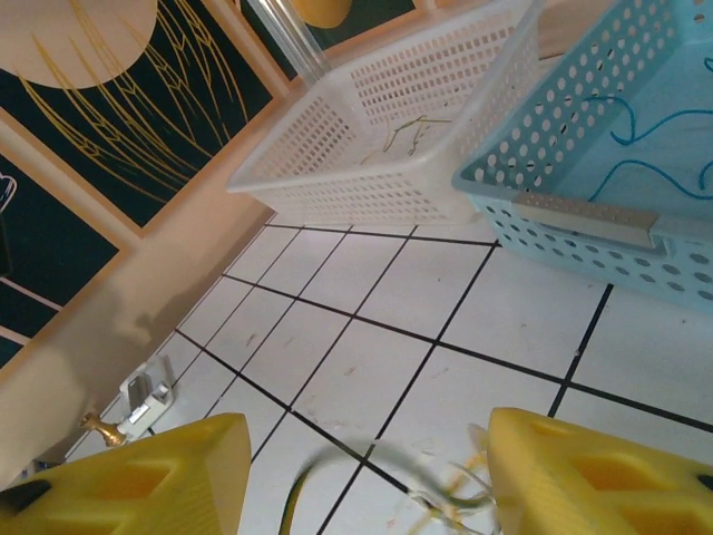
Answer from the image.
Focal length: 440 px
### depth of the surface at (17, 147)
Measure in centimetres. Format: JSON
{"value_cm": 54.0}

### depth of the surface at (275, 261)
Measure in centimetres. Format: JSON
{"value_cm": 57.6}

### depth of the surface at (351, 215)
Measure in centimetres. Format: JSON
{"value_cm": 48.3}

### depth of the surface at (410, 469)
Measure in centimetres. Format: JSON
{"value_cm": 27.7}

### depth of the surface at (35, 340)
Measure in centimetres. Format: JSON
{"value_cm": 57.4}

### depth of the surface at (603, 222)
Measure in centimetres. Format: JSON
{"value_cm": 21.5}

